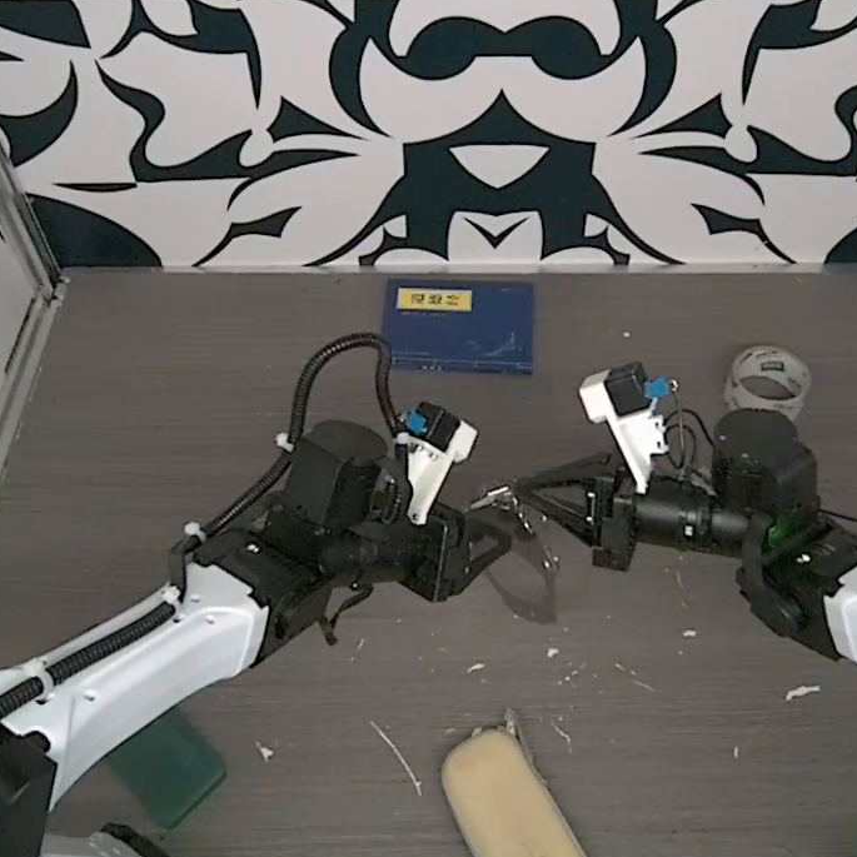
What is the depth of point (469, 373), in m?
1.125
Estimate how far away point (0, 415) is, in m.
1.150
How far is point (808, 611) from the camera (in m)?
0.635
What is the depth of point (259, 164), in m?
1.147
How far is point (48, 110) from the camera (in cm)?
108.5
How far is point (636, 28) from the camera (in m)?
1.023
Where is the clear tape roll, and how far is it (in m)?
(756, 378), 1.122 m
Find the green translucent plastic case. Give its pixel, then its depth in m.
(174, 768), 0.831 m
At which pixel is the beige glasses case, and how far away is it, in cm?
(534, 846), 76.2 cm
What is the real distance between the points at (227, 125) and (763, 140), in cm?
63.5
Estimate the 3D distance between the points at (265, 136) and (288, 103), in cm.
5.6
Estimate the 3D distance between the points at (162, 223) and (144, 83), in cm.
20.3
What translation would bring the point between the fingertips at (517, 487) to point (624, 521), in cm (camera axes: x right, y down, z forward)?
7.4, 1.5, -7.8
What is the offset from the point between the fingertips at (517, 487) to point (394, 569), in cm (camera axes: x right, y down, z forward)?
-9.7, 5.8, -4.3
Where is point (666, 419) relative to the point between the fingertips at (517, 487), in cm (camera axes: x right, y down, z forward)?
11.0, -5.8, -5.4
